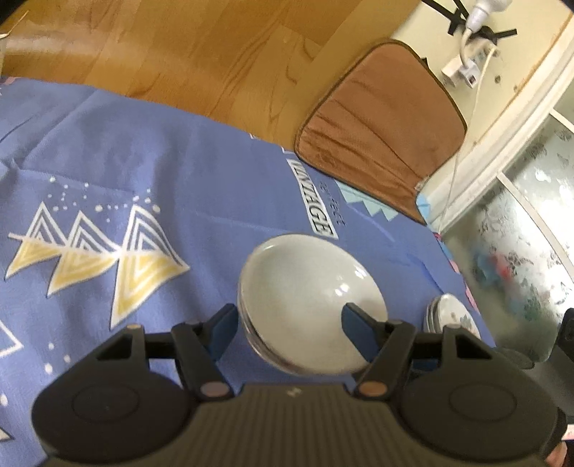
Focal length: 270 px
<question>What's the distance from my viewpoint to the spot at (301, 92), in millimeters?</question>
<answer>Its depth is about 417 mm.</answer>
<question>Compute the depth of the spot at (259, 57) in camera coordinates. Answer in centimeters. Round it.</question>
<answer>About 35 cm from the camera.</answer>
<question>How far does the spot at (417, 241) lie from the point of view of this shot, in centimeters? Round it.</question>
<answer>Roughly 45 cm.</answer>
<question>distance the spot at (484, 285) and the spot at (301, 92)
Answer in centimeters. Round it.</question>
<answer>~62 cm</answer>
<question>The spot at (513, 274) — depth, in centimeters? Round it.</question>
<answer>It's about 48 cm away.</answer>
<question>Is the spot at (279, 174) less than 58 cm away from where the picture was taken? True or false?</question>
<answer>True.</answer>
